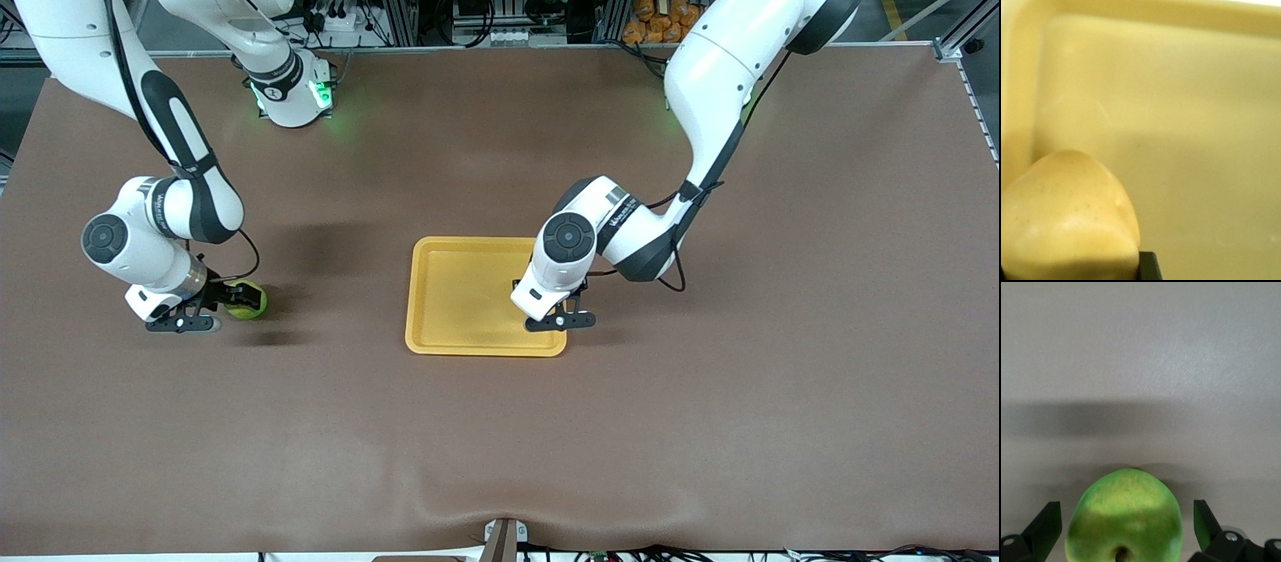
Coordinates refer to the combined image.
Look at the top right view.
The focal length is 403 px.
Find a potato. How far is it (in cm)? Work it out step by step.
Location: (1064, 248)
Edge pixels: (1002, 266), (1137, 266)
Span in pixels = 1137 - 1002 = 135 px
Actual span: about 4.6 cm
Depth = focal length * actual span / span in pixels = 403 * 4.6 / 135 = 13.7 cm
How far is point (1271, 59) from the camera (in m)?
0.200
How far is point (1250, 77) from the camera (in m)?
0.202
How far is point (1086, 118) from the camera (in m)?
0.204
